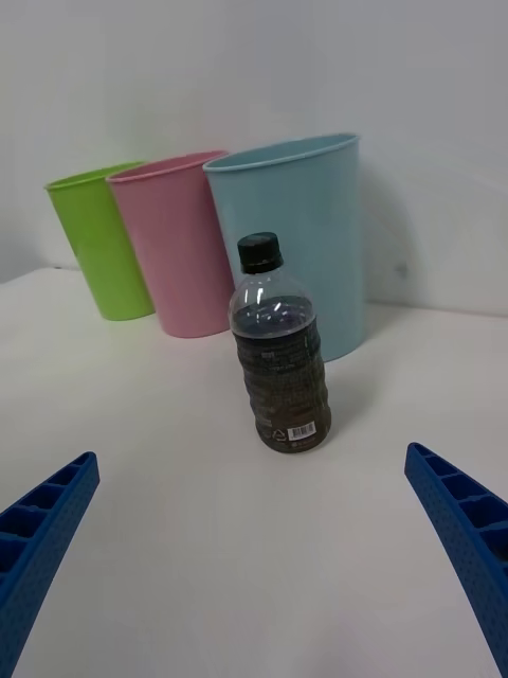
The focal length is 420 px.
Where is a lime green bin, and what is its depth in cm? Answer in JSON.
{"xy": [100, 241], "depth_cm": 62.0}
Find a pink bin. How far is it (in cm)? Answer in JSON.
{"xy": [179, 244], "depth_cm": 52.0}
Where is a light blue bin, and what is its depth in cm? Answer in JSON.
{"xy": [297, 238], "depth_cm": 40.3}
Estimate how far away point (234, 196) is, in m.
0.400
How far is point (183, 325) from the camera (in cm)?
58.4
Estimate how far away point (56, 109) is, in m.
0.761
